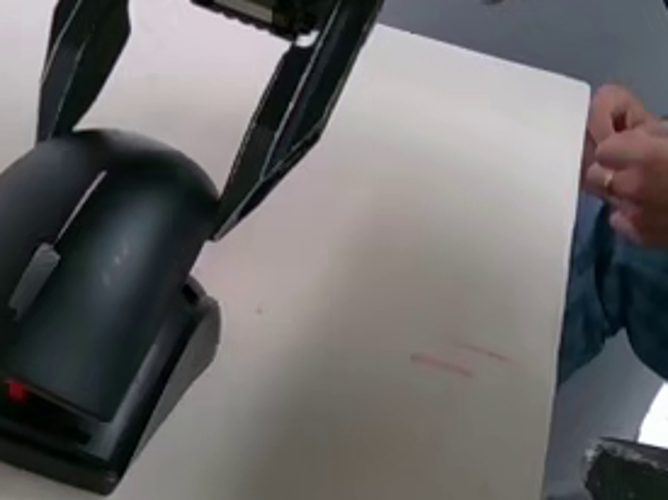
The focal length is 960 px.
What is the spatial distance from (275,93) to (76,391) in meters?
0.102

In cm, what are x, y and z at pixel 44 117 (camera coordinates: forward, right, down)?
(25.7, -7.8, -3.6)

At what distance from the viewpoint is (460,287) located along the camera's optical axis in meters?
0.375

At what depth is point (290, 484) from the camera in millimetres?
235

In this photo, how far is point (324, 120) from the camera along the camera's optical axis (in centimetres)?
25.7

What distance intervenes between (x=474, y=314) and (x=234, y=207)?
0.135 meters

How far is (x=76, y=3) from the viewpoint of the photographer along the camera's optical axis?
0.847 feet

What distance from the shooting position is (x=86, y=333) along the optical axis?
205 mm

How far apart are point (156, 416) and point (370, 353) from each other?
9.7 cm

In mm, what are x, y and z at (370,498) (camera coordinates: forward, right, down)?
(240, 9, 63)

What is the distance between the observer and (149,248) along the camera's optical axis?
23.0cm

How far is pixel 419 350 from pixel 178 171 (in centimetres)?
11.3

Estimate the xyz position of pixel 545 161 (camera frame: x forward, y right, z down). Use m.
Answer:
(0.613, 0.125, -0.051)

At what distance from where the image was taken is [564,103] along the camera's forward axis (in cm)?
78.6

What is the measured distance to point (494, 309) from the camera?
36.7 cm

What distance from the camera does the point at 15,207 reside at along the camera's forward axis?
0.220m
